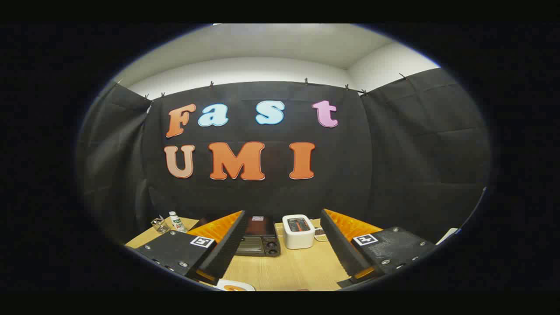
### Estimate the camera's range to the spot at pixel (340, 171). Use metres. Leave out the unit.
0.948

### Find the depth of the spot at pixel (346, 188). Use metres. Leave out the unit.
0.953

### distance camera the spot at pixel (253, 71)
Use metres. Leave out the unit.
1.279

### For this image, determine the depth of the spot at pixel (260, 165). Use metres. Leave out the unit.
0.887

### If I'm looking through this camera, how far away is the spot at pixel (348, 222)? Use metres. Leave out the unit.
0.113

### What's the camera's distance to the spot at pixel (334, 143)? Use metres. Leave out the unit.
0.945

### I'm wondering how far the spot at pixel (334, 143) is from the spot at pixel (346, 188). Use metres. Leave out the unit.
0.380

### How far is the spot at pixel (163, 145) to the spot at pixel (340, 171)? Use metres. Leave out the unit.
1.363

